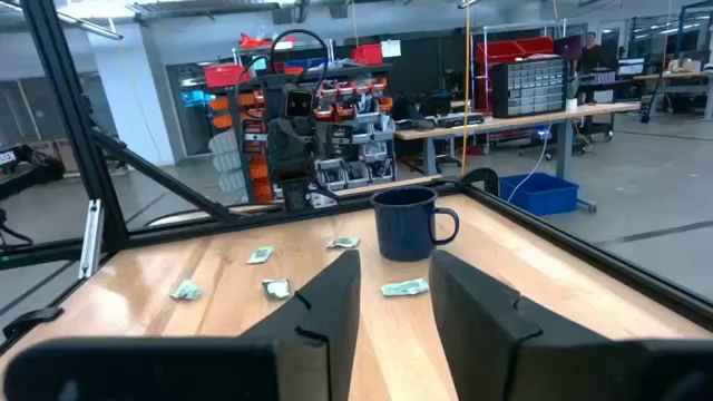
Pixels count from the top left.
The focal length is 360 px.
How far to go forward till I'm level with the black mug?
About 366 mm along the axis.
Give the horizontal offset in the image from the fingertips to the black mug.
54 mm right, approximately.
